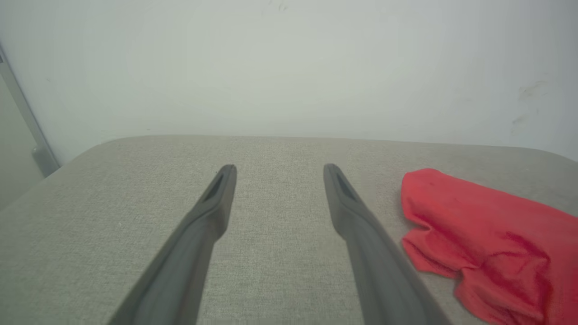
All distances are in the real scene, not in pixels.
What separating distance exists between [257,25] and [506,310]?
597 mm

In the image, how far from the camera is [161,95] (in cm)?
57.0

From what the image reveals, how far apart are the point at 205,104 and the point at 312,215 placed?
1.498 feet

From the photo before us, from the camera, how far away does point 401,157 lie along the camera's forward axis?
398 millimetres

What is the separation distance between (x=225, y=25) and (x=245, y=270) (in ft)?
1.67

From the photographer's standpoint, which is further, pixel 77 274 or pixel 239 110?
pixel 239 110

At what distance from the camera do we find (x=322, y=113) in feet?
2.00

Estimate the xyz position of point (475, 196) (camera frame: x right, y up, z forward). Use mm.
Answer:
(209, -46, 238)

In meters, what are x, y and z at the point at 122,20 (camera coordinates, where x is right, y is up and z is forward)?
(-0.374, 0.307, 0.483)

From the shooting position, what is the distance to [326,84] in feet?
1.87

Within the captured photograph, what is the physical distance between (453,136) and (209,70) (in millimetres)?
725

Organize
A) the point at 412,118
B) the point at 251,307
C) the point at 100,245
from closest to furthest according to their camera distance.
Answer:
1. the point at 251,307
2. the point at 100,245
3. the point at 412,118

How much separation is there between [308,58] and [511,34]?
52.6cm

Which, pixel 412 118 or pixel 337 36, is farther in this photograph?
pixel 412 118

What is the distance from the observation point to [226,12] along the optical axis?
1.593 feet

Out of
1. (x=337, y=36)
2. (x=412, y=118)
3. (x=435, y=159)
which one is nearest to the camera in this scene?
(x=435, y=159)

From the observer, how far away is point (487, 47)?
53.8 cm

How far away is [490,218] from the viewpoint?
0.20m

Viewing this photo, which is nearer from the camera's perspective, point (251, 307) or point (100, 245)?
point (251, 307)

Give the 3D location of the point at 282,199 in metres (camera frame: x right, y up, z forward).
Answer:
(-0.006, -0.058, 0.287)

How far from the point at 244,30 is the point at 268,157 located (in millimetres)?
324

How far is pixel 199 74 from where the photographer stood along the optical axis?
1.799 ft

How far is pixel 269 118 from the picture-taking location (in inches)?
24.05
